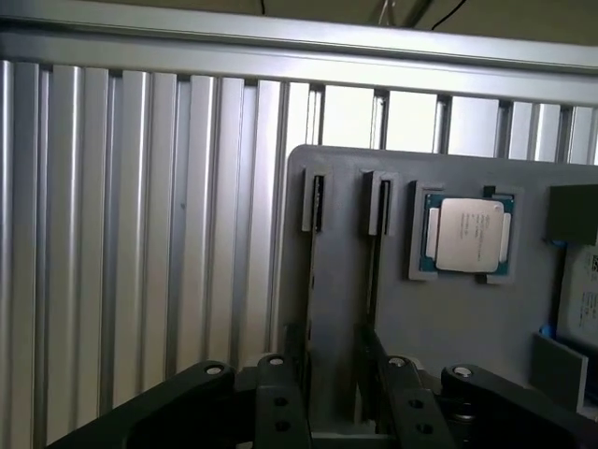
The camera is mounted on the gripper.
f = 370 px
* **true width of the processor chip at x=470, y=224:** 3.9 cm
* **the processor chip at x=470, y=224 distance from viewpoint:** 21.1 cm
